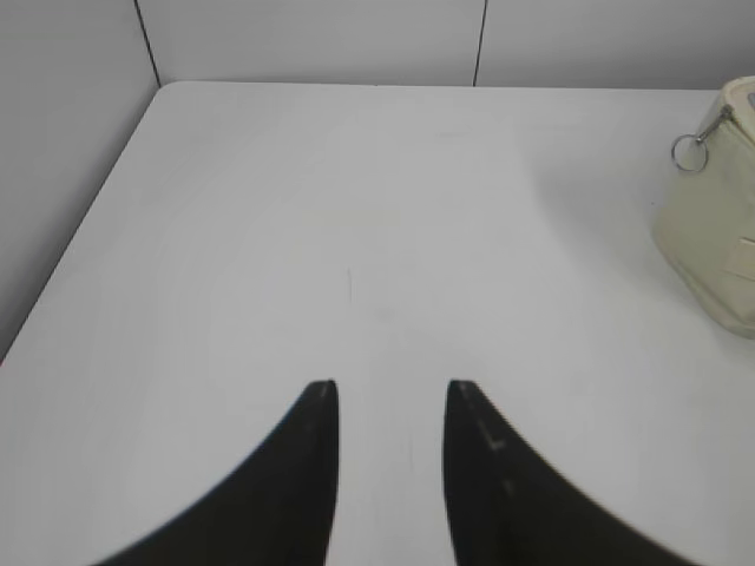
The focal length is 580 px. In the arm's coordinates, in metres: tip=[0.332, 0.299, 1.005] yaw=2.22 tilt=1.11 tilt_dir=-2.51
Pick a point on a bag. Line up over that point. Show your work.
Bag: at (720, 225)
Spot straight below the gripper: below the picture
Gap right in the picture: about 0.254 m
Gap up in the picture: about 0.255 m
Picture right, in the arm's axes = (cos(yaw), sin(yaw)) = (cos(2.22), sin(2.22)) = (-0.605, 0.797)
Picture up, in the arm's axes = (-sin(yaw), cos(yaw)) = (-0.797, -0.605)
Move = gap right * picture right + gap up * picture up = 0.254 * (-0.605, 0.797) + 0.255 * (-0.797, -0.605) = (-0.357, 0.048) m
Target = tip + move = (0.332, 0.299) + (-0.357, 0.048) = (-0.025, 0.347) m
Distance to move = sqrt((-0.357)^2 + 0.048^2) = 0.360 m
Lined up to begin with (within 0.02 m)? 0.360 >= 0.02, so no
